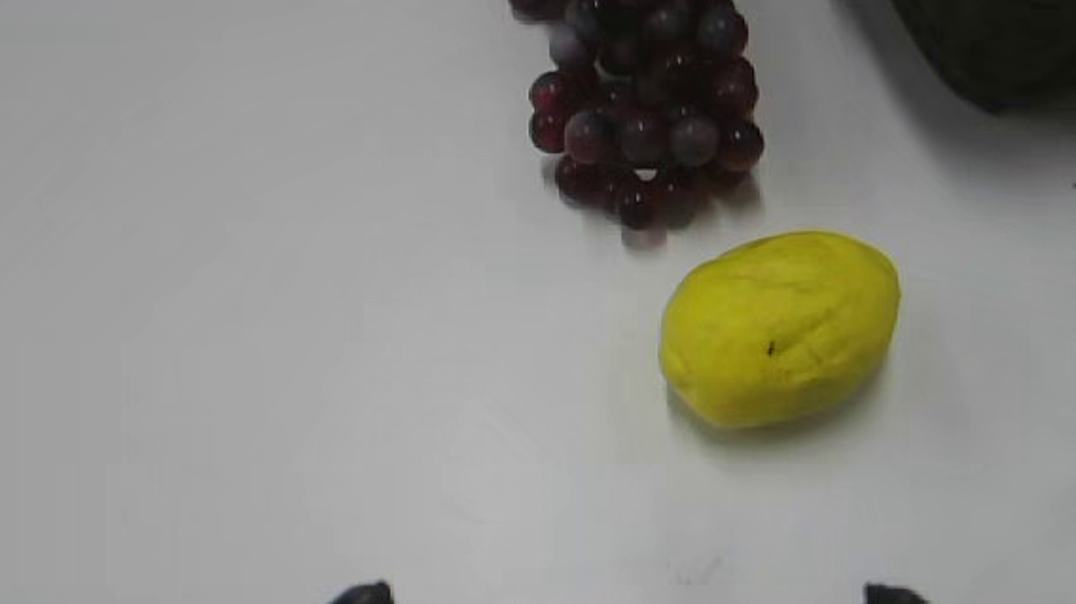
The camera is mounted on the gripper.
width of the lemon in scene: 72 millimeters
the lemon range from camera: 263 millimeters
